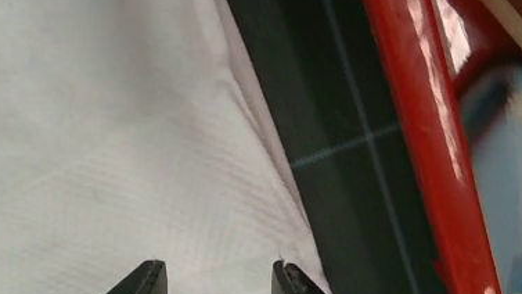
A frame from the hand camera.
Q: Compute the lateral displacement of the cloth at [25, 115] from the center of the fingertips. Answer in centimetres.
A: left: 7.7 cm
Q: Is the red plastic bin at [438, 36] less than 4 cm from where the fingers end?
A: no
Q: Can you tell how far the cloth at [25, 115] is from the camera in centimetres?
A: ~21.4 cm
